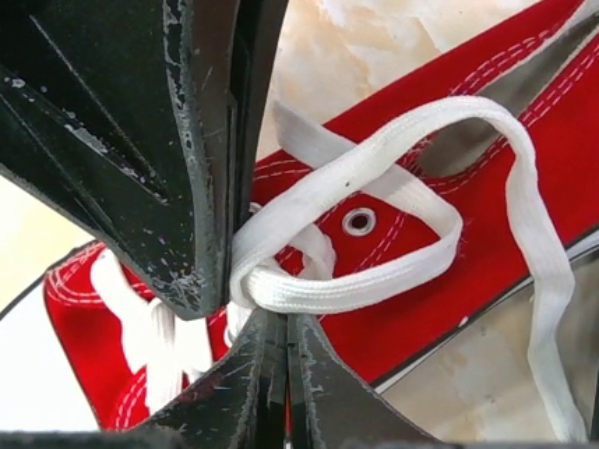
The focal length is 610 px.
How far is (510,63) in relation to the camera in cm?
14.8

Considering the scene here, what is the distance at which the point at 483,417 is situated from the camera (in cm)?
19.7

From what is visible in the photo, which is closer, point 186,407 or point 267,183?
point 186,407

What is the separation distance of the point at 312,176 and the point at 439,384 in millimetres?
99

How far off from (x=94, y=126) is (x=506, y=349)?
0.151 m

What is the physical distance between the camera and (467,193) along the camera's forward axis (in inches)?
6.36

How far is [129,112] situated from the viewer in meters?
0.109

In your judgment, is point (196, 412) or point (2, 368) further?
point (2, 368)

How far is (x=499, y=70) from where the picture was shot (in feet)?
0.488

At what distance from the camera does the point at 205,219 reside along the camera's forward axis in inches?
4.73

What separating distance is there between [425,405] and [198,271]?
0.108 metres

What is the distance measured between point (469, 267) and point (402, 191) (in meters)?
0.027

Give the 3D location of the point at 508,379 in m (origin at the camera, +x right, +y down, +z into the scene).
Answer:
(0.070, 0.052, 0.199)

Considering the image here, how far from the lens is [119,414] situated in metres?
0.175

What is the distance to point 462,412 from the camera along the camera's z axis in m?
0.199

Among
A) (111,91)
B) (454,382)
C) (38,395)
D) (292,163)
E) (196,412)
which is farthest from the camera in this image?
(454,382)

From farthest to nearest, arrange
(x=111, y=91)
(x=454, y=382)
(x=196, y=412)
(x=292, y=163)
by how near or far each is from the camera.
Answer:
1. (x=454, y=382)
2. (x=292, y=163)
3. (x=111, y=91)
4. (x=196, y=412)

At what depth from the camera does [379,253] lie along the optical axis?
0.164 meters

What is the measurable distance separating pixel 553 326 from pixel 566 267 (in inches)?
1.57

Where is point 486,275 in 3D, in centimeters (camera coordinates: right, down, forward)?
(4.9, 1.3, 15.9)

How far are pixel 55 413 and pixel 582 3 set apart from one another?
18.1 centimetres

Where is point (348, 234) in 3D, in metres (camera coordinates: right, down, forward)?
(0.013, 0.003, 0.165)

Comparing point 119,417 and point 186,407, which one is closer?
point 186,407
